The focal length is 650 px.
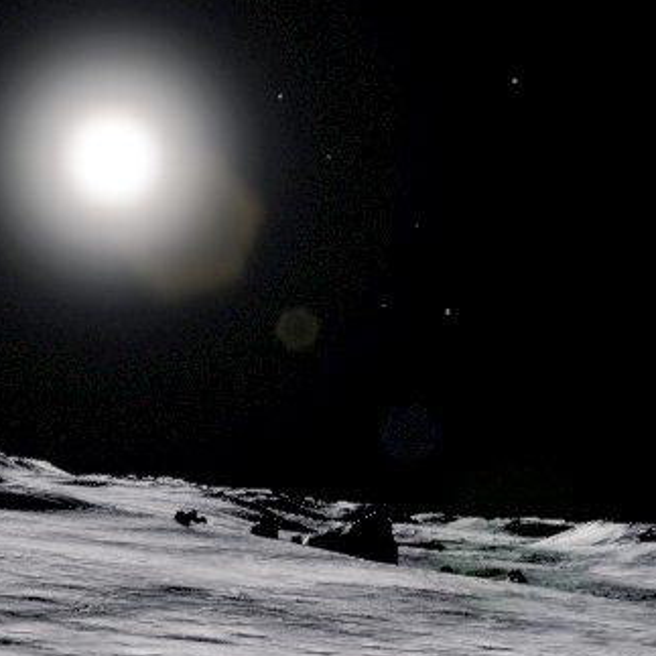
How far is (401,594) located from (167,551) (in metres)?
17.9

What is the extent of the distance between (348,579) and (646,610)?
22.7 metres

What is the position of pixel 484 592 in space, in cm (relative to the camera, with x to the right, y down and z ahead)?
(1143, 1972, 4566)

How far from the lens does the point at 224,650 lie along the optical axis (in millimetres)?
17598

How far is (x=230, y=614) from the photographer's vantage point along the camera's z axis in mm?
23927

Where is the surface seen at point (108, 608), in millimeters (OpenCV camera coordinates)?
(-7639, 10017, 22165)

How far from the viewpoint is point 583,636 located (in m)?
29.8

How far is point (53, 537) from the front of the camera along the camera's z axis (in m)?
45.7

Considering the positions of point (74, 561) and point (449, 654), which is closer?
point (449, 654)

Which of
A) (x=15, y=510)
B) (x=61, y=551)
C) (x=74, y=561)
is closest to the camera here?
(x=74, y=561)

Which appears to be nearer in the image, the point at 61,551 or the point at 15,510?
the point at 61,551

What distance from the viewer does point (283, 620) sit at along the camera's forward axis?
946 inches

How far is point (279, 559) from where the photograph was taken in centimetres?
5129

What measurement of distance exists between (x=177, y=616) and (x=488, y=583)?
3689cm

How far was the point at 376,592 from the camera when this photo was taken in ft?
123

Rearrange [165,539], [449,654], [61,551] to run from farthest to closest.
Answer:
1. [165,539]
2. [61,551]
3. [449,654]

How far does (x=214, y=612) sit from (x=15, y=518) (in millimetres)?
42529

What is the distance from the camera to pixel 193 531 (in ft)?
226

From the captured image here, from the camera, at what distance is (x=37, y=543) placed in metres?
40.3

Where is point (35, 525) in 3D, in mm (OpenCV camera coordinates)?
(-24697, 17266, 54479)

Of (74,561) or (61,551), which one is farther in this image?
(61,551)

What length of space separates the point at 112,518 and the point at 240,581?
41.7 metres

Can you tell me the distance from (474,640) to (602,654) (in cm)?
544
